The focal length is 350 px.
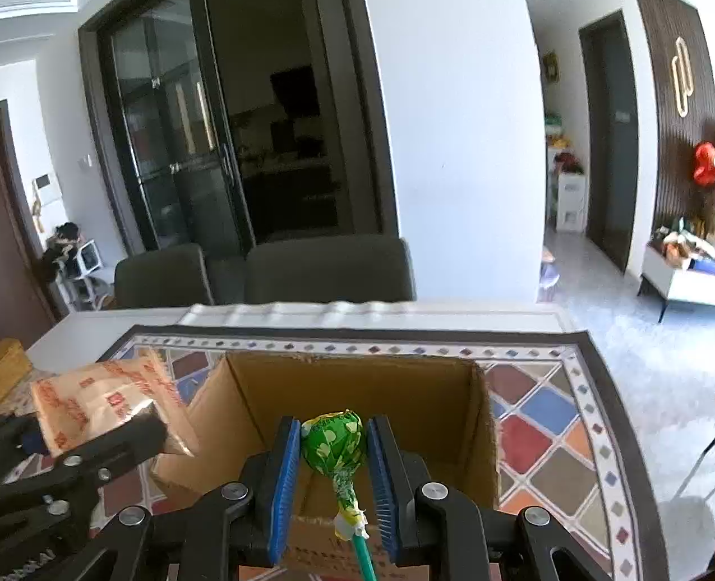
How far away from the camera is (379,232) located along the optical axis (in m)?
1.527

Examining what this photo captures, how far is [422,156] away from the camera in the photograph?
1217 mm

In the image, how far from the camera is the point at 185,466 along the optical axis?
0.222 meters

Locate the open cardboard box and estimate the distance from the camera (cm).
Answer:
(441, 395), 27.8 cm

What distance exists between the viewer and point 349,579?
21.6 cm

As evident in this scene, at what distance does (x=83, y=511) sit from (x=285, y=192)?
125.88 inches

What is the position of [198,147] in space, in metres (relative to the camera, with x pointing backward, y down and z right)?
(-1.482, -0.732, -0.761)

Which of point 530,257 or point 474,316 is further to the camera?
point 530,257

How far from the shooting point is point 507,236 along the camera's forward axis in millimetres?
1294

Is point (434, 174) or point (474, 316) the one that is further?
point (434, 174)

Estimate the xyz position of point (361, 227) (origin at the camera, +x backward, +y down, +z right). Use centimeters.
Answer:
(-162.1, -29.9, 2.0)

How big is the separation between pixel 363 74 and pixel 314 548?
135.5cm

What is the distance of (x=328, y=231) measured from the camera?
10.391 ft

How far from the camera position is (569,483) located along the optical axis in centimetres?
27.6

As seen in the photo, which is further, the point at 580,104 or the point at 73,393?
the point at 580,104

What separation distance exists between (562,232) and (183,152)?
3296mm

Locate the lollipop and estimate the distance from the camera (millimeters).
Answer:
(332, 440), 103 millimeters

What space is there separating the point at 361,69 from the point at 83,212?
180.5 centimetres

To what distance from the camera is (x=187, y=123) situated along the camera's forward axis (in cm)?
142.8
